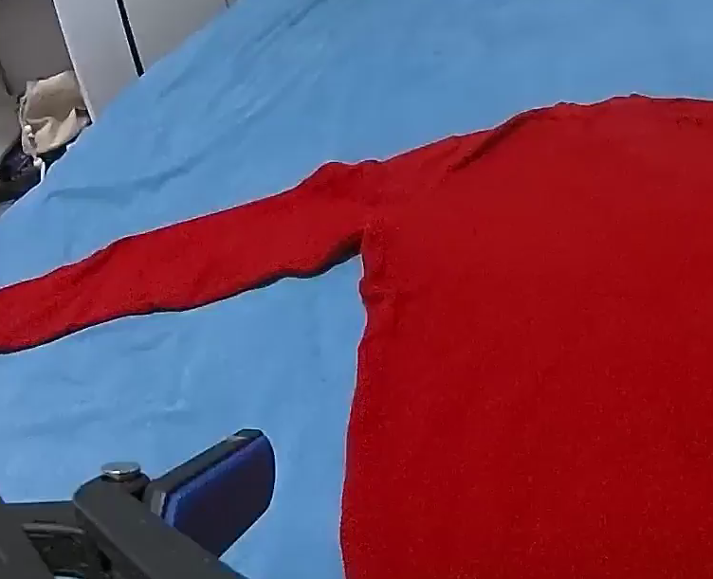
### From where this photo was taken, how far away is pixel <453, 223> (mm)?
546 mm.

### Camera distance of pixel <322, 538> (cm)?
35.4 cm.

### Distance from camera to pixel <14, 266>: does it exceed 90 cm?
No.

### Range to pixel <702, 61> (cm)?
72.3 cm.

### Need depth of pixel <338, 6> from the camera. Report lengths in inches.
45.9 in.

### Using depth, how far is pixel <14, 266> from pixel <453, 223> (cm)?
44.3 cm.

